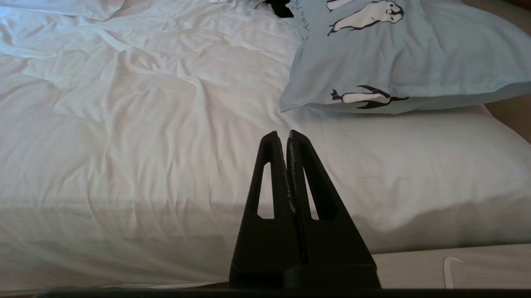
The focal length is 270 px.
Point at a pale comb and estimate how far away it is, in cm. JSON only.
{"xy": [455, 271], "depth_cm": 34.1}
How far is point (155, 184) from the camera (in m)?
0.373
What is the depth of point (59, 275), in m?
0.429
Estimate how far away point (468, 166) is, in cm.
38.3
